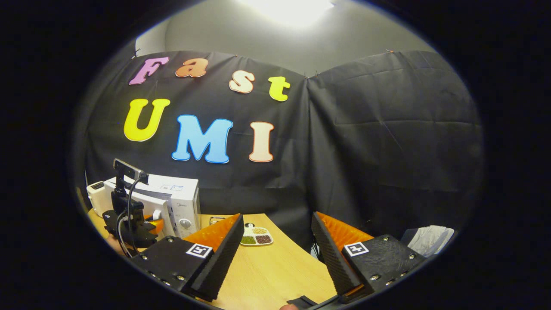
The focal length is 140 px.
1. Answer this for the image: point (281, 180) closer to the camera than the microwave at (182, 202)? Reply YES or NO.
NO
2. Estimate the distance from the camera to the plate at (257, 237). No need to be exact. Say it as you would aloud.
twenty inches
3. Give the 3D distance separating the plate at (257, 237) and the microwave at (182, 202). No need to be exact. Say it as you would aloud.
fourteen inches
